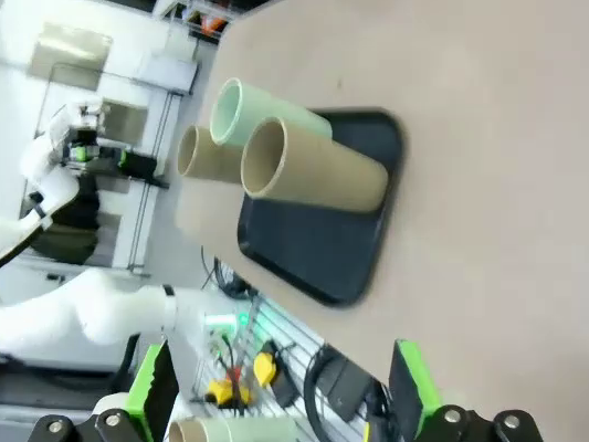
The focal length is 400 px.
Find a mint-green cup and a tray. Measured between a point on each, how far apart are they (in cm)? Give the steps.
Mint-green cup: pixel (242, 106), depth ≈ 47.0 cm
Tray: pixel (318, 249), depth ≈ 55.9 cm
Difference across the image ≈ 20.3 cm
Depth difference = 55.9 - 47.0 = 8.9 cm
Distance = sqrt(difference across the image^2 + depth difference^2) = sqrt(20.3^2 + 8.9^2) = 22.2 cm
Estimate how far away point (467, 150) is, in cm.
37.5
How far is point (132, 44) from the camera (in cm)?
365.6
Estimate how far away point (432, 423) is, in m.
0.092
